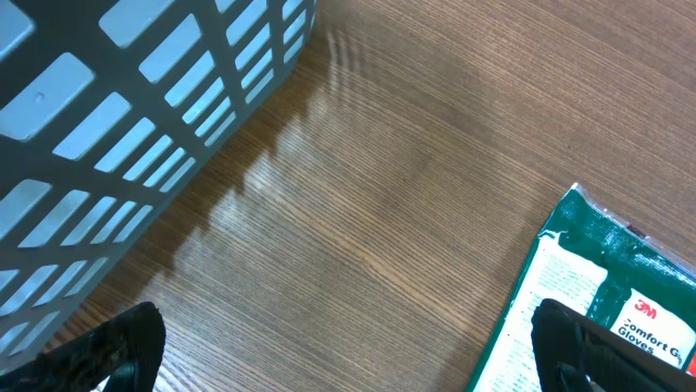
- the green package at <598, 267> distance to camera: 0.26 m
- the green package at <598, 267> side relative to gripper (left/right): right
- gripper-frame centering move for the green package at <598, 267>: right by 0.18 m, then down by 0.09 m
